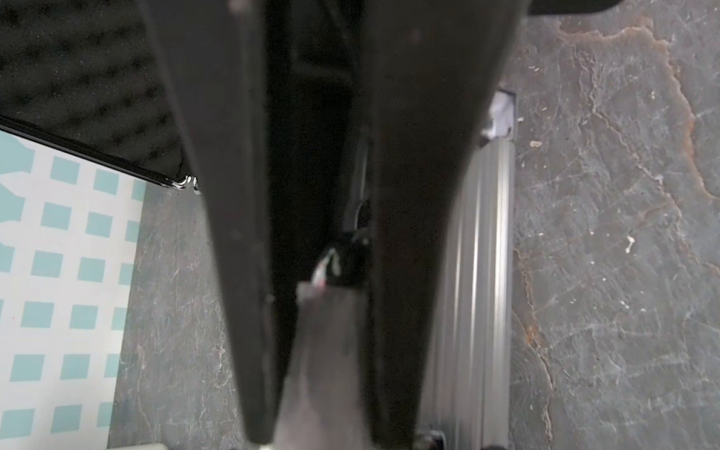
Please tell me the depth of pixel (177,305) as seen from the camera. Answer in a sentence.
From where the picture was taken, pixel (177,305) is about 0.472 m away.
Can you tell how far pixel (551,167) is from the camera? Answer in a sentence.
Pixel (551,167) sits 0.232 m from the camera.
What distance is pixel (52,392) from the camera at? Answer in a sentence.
Judging by eye, pixel (52,392) is 0.512 m from the camera.
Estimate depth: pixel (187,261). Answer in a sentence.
Seen from the camera, pixel (187,261) lies at a depth of 0.478 m.
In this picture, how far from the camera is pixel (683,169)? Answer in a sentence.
Measured from the camera, pixel (683,169) is 0.192 m away.
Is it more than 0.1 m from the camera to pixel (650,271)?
yes
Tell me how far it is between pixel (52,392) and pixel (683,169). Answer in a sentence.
The real-world distance between pixel (52,392) and pixel (683,169) is approximately 0.669 m.
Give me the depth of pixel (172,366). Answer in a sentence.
Pixel (172,366) is at a depth of 0.452 m.
